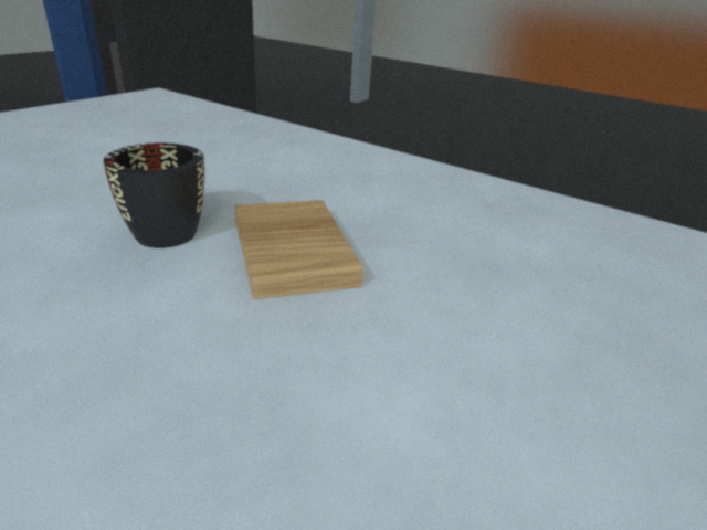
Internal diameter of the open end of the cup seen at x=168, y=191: 3.7 cm
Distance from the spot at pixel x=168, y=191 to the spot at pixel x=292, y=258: 6.6 cm
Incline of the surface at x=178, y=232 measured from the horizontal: 73°
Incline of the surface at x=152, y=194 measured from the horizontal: 85°
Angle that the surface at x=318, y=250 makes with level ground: 0°
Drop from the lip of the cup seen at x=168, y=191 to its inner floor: 3.9 cm
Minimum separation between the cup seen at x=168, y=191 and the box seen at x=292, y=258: 1.8 cm
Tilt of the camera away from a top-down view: 59°
